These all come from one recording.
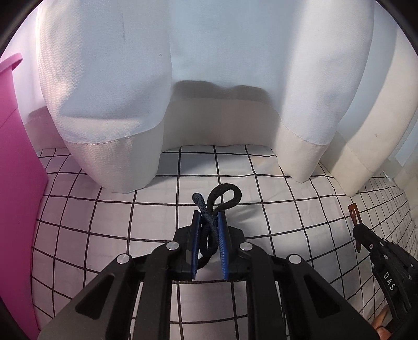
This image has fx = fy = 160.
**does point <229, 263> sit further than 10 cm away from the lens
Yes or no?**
no

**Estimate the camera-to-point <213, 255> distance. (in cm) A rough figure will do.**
15 cm or so.

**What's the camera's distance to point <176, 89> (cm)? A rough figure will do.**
About 17 cm.

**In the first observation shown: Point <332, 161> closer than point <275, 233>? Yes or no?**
no

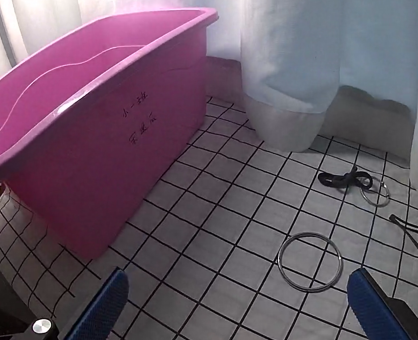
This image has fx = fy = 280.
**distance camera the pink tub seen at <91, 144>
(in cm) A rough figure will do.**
Somewhere near 23 cm.

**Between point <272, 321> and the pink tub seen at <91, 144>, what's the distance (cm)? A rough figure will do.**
I'd say 23 cm.

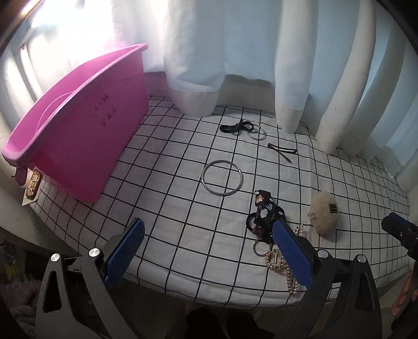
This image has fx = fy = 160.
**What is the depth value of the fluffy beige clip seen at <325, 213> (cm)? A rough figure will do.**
The depth is 20 cm.

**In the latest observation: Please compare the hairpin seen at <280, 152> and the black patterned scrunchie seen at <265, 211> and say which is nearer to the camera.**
The black patterned scrunchie, by the look of it.

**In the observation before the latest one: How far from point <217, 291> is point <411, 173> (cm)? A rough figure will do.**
About 31 cm.

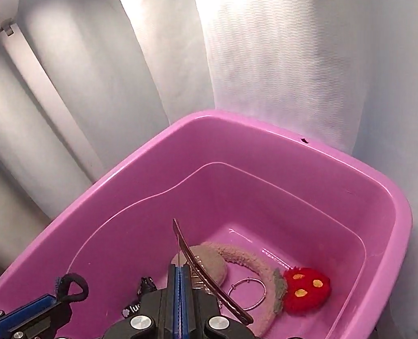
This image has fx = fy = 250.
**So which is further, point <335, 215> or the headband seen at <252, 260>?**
It's the headband seen at <252, 260>.

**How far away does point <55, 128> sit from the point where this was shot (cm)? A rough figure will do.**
Depth: 33 cm.

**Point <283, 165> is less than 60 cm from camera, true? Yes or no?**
yes

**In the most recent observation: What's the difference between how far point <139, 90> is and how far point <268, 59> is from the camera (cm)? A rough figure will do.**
by 20 cm

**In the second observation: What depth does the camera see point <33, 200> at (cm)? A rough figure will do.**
Its depth is about 19 cm.

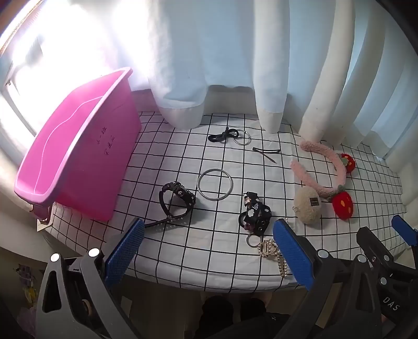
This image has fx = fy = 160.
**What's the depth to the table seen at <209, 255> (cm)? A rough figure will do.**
About 26 cm.

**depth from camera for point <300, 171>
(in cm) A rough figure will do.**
Close to 32 cm.

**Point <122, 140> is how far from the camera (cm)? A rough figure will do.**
The depth is 32 cm.

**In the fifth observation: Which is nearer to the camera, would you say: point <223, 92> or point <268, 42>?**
It's point <268, 42>.

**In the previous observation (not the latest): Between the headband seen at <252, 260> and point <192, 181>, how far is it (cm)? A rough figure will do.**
I'd say 13 cm.

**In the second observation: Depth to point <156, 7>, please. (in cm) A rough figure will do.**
About 39 cm.

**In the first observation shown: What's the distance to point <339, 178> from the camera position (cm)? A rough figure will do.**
Around 20 cm.

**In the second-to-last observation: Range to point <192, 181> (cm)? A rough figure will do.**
Around 31 cm.

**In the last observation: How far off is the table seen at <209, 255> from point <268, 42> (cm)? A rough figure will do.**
It comes to 40 cm.

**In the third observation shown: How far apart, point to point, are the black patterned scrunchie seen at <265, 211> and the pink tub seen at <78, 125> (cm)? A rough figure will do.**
Just about 30 cm.

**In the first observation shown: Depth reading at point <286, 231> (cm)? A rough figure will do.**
Close to 17 cm.

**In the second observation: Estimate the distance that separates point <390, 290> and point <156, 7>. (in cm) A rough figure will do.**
They're about 51 cm apart.

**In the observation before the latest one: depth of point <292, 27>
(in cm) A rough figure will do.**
14 cm from the camera.

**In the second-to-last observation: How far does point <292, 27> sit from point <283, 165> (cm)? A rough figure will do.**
They're about 13 cm apart.

